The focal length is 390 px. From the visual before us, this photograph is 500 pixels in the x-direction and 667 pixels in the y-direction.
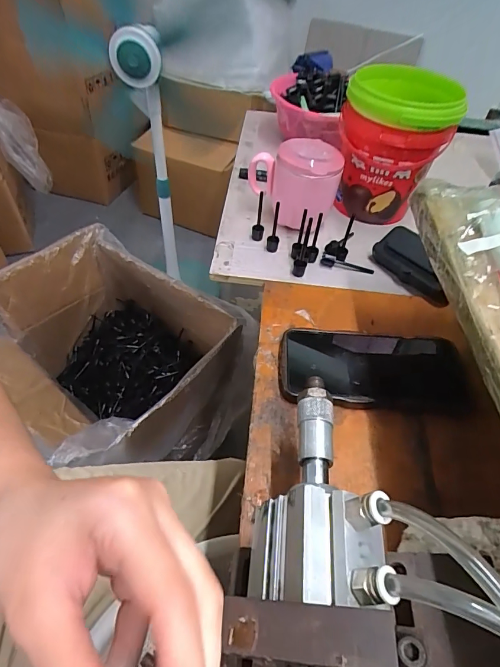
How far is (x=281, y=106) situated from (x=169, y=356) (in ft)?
1.962

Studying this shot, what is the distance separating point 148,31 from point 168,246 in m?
0.638

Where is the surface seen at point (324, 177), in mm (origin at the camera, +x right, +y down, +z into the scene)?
(82, -173, 432)

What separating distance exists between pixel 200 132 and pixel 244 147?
90.3 centimetres

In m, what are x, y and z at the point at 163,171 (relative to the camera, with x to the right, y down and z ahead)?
(-0.240, -0.448, 1.079)

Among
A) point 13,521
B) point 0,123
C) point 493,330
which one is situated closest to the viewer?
point 13,521

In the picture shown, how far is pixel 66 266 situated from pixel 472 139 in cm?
88.2

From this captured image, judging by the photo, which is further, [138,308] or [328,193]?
[138,308]

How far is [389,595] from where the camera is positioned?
0.162 m

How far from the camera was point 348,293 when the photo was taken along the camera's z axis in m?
0.437

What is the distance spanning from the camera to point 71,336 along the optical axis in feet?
3.425

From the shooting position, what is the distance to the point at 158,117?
973mm

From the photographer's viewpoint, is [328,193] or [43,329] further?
[43,329]

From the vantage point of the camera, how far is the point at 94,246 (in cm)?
91.4

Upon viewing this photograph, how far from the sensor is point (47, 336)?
102.9 centimetres

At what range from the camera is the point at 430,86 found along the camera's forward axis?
0.482m

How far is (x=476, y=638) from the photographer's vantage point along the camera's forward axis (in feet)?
0.644

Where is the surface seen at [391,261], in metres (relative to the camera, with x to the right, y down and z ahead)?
(0.163, -0.083, 0.449)

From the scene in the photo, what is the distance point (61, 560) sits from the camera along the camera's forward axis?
0.142m

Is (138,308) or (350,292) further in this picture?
(138,308)

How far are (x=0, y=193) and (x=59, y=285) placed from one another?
75.0cm

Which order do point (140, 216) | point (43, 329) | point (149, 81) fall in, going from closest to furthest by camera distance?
point (149, 81), point (43, 329), point (140, 216)

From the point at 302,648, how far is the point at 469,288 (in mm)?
207
